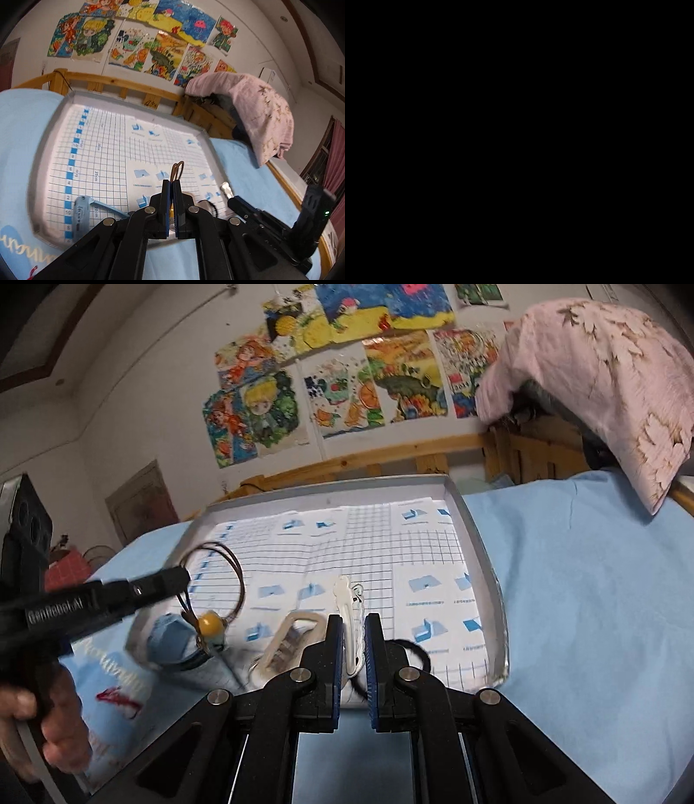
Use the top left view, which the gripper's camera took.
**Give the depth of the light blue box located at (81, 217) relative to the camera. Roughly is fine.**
About 9 centimetres.

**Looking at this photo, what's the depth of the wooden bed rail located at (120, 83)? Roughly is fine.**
Close to 82 centimetres.

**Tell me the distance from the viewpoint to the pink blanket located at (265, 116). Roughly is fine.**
44 centimetres.

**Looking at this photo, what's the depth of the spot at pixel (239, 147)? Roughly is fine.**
49 centimetres from the camera.

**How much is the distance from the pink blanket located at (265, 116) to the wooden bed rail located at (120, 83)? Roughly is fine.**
Best guess: 91 centimetres.

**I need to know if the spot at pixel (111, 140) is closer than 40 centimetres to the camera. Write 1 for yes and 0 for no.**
1

